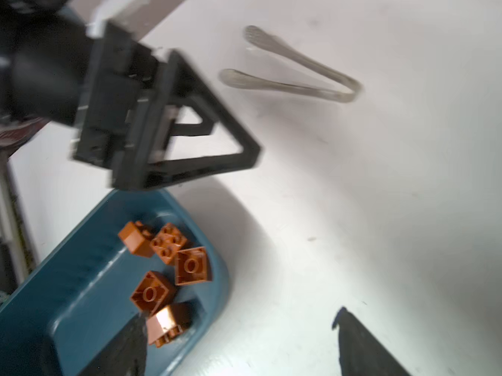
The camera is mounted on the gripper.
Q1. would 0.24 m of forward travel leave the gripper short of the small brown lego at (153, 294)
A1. No

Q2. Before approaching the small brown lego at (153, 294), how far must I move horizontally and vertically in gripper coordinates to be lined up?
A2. 0.092 m to the left and 0.129 m down

